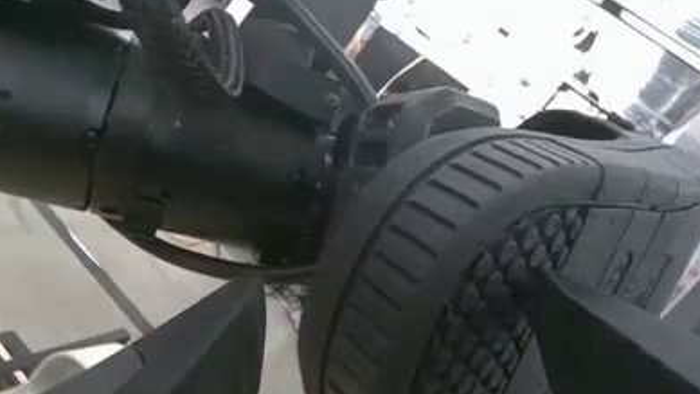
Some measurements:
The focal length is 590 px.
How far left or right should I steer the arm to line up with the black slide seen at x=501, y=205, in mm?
right 17
